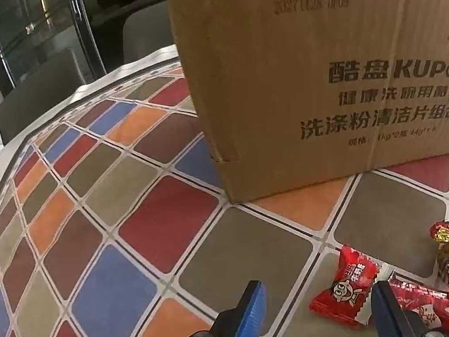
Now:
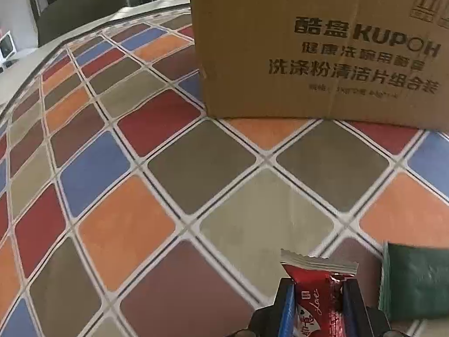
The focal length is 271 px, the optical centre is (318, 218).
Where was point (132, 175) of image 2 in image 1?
[165, 300]
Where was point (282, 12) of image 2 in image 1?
[312, 59]
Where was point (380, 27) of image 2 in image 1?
[421, 58]
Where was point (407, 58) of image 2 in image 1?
[446, 86]
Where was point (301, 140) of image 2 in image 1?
[351, 206]
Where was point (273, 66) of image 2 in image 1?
[306, 129]
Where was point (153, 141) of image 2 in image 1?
[173, 249]
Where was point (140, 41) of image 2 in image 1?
[110, 121]
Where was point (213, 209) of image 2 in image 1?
[289, 321]
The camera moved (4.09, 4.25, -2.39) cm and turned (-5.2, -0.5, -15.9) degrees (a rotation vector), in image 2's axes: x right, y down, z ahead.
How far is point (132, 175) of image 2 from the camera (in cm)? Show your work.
In image 1: (165, 300)
Lens distortion: too large to triangulate
Depth ≈ 17.1 cm
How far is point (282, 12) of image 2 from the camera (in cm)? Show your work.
In image 1: (312, 59)
Lens distortion: too large to triangulate
Depth ≈ 12.6 cm
